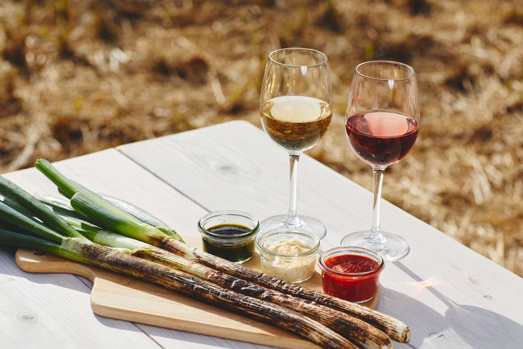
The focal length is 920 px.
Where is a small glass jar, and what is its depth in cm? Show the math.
Pixel: (351, 280)
Endpoints: (320, 269), (378, 280)
Size in pixels = √((378 − 320)² + (280 − 269)²) = 59 px
True size ≈ 5.8 cm
Distance from the camera = focal length × true size / size in pixels = 920 × 5.8 / 59 = 90.4 cm
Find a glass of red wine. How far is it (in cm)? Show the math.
Pixel: (381, 136)
Endpoints: (377, 252), (385, 63)
Size in pixels = √((385 − 377)² + (252 − 63)²) = 189 px
True size ≈ 19.5 cm
Distance from the camera = focal length × true size / size in pixels = 920 × 19.5 / 189 = 94.9 cm
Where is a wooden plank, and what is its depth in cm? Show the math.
Pixel: (171, 302)
Endpoints: (18, 265), (373, 308)
Size in pixels = √((373 − 18)² + (308 − 265)²) = 358 px
True size ≈ 34.9 cm
Distance from the camera = focal length × true size / size in pixels = 920 × 34.9 / 358 = 89.7 cm
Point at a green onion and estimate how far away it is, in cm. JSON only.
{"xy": [170, 281], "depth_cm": 91.8}
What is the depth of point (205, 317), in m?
0.89
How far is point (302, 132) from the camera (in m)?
1.00
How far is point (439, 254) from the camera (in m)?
1.01
